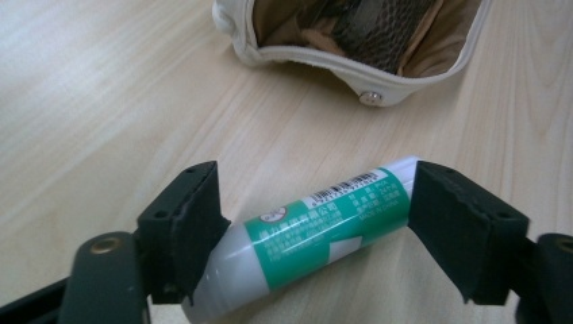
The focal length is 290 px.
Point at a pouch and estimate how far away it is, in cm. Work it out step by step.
Pixel: (392, 45)
Edges: (237, 53), (470, 53)
Apparent size = 470 - 237 = 233 px
Physical size: about 12.1 cm
Depth = focal length * physical size / apparent size = 290 * 12.1 / 233 = 15.1 cm
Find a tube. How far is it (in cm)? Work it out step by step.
Pixel: (270, 249)
Edges: (287, 205), (317, 269)
Apparent size = sqrt((317 - 287)^2 + (269 - 205)^2) = 71 px
Physical size: about 2.5 cm
Depth = focal length * physical size / apparent size = 290 * 2.5 / 71 = 10.2 cm
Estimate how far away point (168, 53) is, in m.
0.174
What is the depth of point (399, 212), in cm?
9.4
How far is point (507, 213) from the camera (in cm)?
6.5
